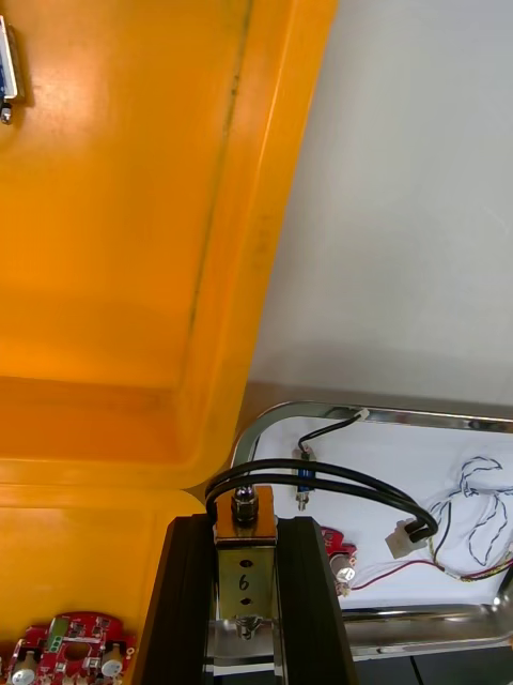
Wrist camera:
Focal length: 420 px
Q1. Let me know the depth of point [139, 88]. (in mm)
A1. 200mm

Q2. How far is point [118, 649] located from point [182, 333] (mm)?
A2. 274mm

Q3. Work out how far point [456, 172] is from the camera's viewpoint. (in mm)
A3. 250mm

Q4. Is point [244, 297] less than 370mm away from where the picture was taken?
A4. yes

Q5. i need the depth for point [118, 649]
(in mm)
A5. 334mm

Q6. What depth would a depth sensor at the camera report for point [130, 481] (mm)?
A6. 208mm

